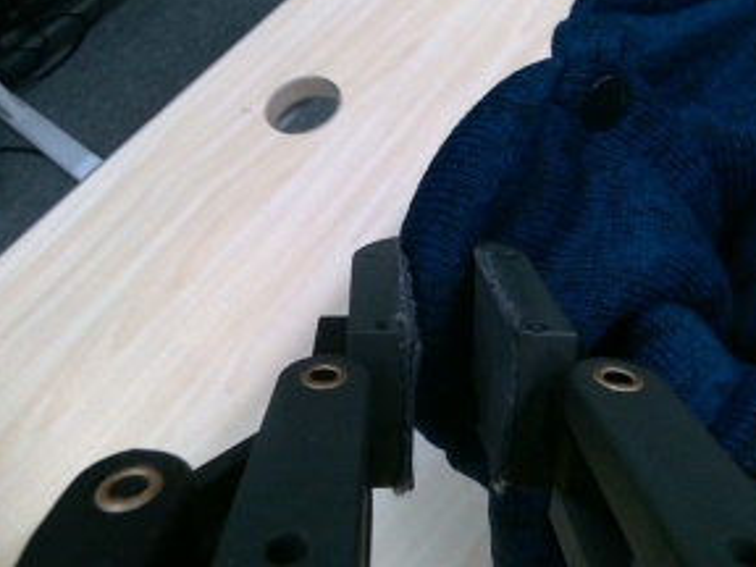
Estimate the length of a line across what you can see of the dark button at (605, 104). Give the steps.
True size: about 1.0 cm
Edge pixels: (594, 128), (618, 78)
Size in pixels = sqrt((618 - 594)^2 + (128 - 78)^2) = 55 px
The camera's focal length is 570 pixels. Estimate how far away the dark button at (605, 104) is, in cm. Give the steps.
Depth = focal length * true size / size in pixels = 570 * 1.0 / 55 = 10.4 cm
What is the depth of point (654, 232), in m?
0.100
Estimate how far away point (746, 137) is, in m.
0.117
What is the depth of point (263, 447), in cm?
6.0
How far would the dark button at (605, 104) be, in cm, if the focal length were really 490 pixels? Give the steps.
Depth = focal length * true size / size in pixels = 490 * 1.0 / 55 = 8.9 cm
